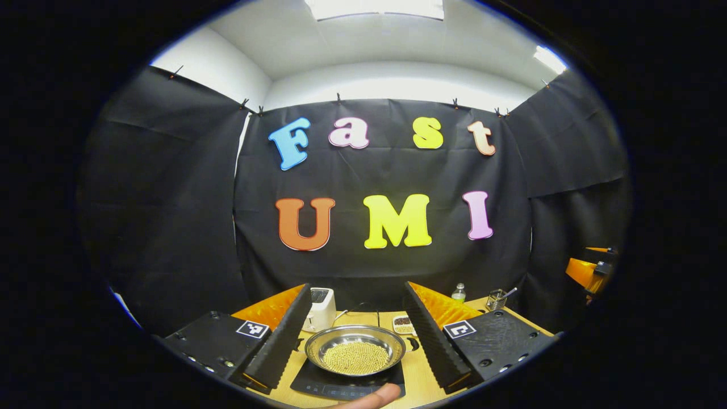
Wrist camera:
Query: Between the point at [317, 80] and the point at [241, 193], which is further from where the shot was taken?
1: the point at [241, 193]
2: the point at [317, 80]
Result: 2
Query: What depth would a depth sensor at the camera report for the point at [423, 109]?
1: 50 centimetres
2: 94 centimetres
3: 174 centimetres
4: 324 centimetres
Result: 2
Query: Going by depth from the camera, is the point at [454, 89] the nearer one relative to the point at [243, 295]?
1: No
2: Yes
Result: 1
Query: Tell me how far into the scene the point at [434, 203] sits, measured from the camera.
1: 46 centimetres
2: 88 centimetres
Result: 2
